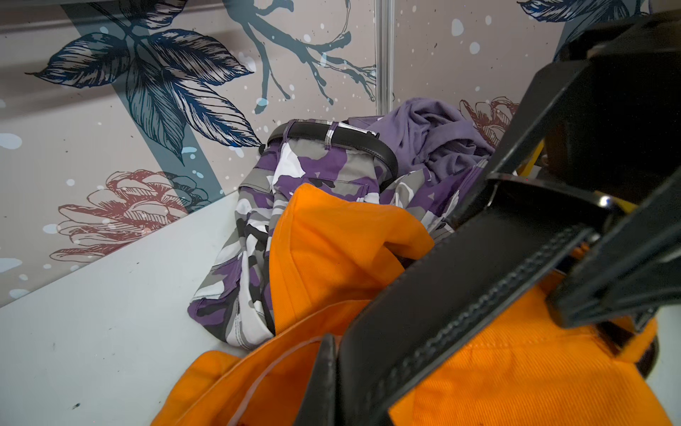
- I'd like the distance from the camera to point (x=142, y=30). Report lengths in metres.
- 0.408 metres
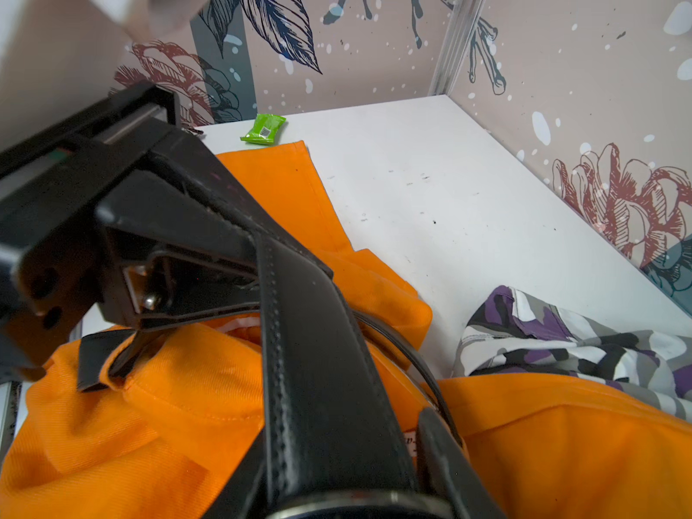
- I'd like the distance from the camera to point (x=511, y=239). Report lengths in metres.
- 0.442 metres
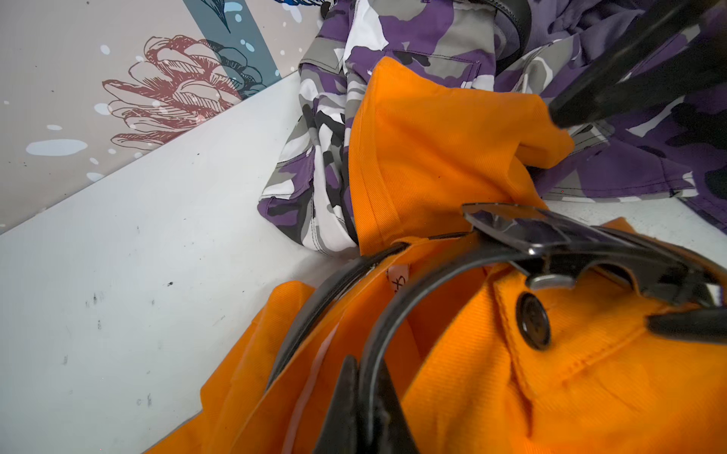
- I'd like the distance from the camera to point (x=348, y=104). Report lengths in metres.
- 0.284 metres
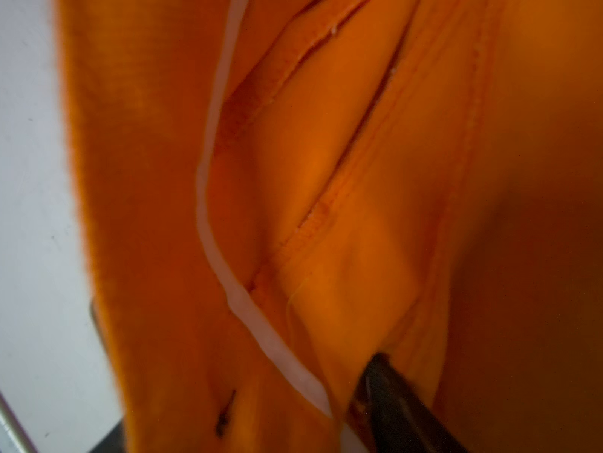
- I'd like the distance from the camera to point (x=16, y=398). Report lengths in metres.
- 0.100 metres
